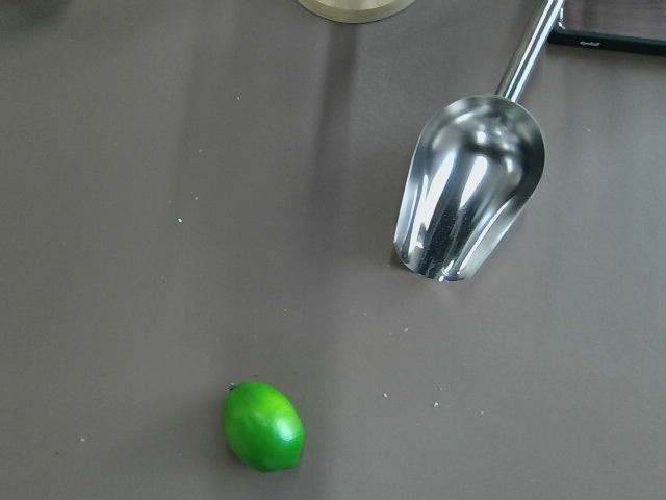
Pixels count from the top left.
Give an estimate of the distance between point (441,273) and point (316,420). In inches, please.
approx 6.1 in
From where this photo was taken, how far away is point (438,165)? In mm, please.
I'd say 379 mm.
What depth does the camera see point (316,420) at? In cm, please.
Roughly 39.0 cm.
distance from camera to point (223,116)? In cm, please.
Depth: 42.2 cm.
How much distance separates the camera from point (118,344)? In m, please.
Close to 0.406 m.
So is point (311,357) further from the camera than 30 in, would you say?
No.
